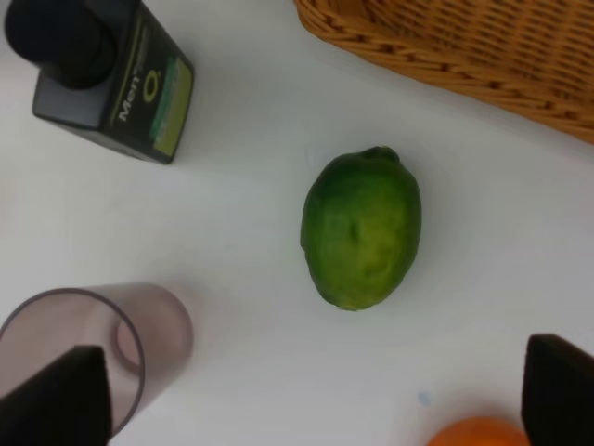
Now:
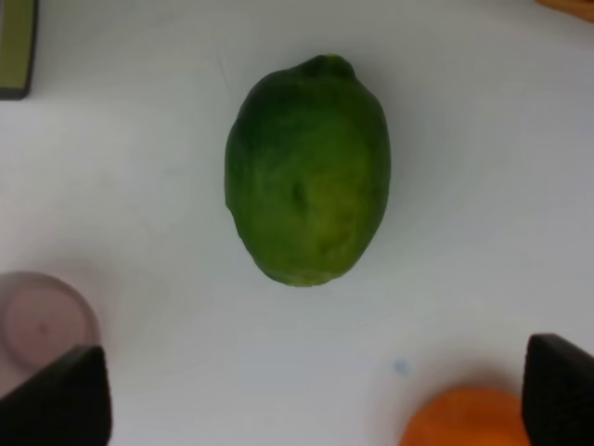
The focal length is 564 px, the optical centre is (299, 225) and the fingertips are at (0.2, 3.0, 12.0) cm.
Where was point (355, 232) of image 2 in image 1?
[391, 264]
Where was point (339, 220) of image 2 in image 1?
[380, 252]
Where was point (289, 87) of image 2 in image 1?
[353, 162]
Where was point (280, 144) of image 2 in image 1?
[344, 196]
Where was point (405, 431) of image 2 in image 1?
out of view
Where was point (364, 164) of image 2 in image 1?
[401, 214]
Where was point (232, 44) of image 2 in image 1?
[314, 136]
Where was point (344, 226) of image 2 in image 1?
[384, 257]
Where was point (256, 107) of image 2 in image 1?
[330, 172]
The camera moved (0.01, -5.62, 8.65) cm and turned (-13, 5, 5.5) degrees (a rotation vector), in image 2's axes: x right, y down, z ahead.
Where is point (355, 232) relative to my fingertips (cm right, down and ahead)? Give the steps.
Match in image 1: (391, 264)
Lens distortion: small
Without the rotation = (391, 264) rotated by (13, -5, -5.5) degrees = (339, 129)
Parallax in y = 129 − 232 = -103 px
Pixels from centre = 129 − 225 = -96 px
Depth = (focal length × move down − pixels from centre × move ahead) / parallax = (564 × (-5.62) − (-96) × 8.65) / (-103) = (-3169.68 − (-830.4)) / (-103) = -2339.28 / (-103) = 22.7 cm
Right of the camera = (x − centre x) × depth / focal length = (355 − 299) × 22.7 / 564 = 2.3 cm
Down from the camera = (y − centre y) × depth / focal length = (232 − 225) × 22.7 / 564 = 0.3 cm
Offset = (right, down, depth) − fingertips = (2.3, 0.3, 22.7) − (0.2, 3.0, 12.0) = (2.1, -2.7, 10.7) cm
Would the fingertips close on that exact spot? no
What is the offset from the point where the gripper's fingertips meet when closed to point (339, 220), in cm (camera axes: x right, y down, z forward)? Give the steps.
Match in image 1: (380, 252)
Lens distortion: small
Without the rotation = (380, 252) rotated by (13, -5, -5.5) degrees = (327, 118)
Parallax in y = 118 − 220 = -102 px
Pixels from centre = 118 − 225 = -107 px
Depth = (focal length × move down − pixels from centre × move ahead) / parallax = (564 × (-5.62) − (-107) × 8.65) / (-102) = (-3169.68 − (-925.55)) / (-102) = -2244.13 / (-102) = 22.0 cm
Right of the camera = (x − centre x) × depth / focal length = (339 − 299) × 22.0 / 564 = 1.6 cm
Down from the camera = (y − centre y) × depth / focal length = (220 − 225) × 22.0 / 564 = -0.2 cm
Offset = (right, down, depth) − fingertips = (1.6, -0.2, 22.0) − (0.2, 3.0, 12.0) = (1.4, -3.2, 10.0) cm
Would the fingertips close on that exact spot? no
